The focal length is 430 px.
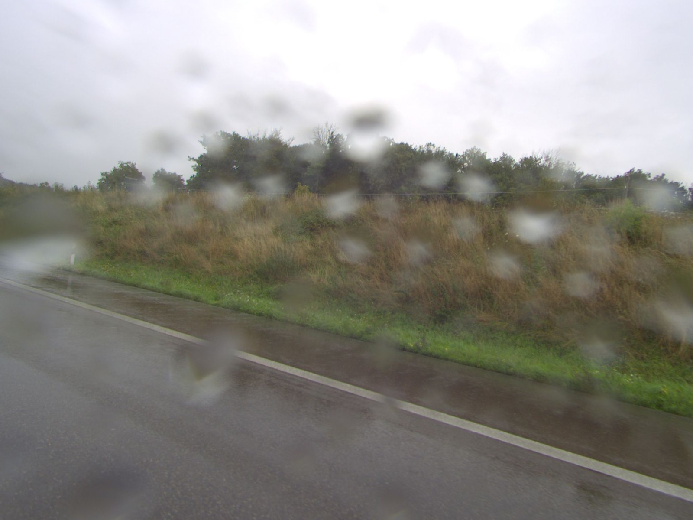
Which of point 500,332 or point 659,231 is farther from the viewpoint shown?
point 659,231

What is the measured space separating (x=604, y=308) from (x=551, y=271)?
2.54 meters

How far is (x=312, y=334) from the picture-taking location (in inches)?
413

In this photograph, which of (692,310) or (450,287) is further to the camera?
(450,287)

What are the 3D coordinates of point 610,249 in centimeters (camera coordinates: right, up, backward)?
(755, 30, -1184)

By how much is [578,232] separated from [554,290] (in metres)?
3.87

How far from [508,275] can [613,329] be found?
304cm

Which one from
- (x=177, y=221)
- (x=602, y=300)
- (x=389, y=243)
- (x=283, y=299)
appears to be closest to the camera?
(x=602, y=300)

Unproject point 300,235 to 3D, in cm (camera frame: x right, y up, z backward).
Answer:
(-203, 107, -1927)

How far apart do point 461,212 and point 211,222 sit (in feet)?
42.7

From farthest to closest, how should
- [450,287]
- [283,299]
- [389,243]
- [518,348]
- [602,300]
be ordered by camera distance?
1. [389,243]
2. [283,299]
3. [450,287]
4. [602,300]
5. [518,348]

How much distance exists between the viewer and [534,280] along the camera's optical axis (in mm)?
12350

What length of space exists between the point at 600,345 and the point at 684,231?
20.0 feet

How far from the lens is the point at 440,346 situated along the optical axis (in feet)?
28.9

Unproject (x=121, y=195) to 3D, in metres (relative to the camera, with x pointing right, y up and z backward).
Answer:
(-15.30, 4.20, -30.17)

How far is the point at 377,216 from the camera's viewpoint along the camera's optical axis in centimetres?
1943

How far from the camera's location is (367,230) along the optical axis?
18.5 m

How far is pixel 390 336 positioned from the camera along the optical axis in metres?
9.45

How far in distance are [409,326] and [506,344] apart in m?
2.64

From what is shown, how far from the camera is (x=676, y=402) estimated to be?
6.45 metres

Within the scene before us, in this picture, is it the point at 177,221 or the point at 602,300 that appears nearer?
the point at 602,300

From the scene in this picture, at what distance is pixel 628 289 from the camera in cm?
1013

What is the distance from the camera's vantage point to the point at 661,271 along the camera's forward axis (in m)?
11.0
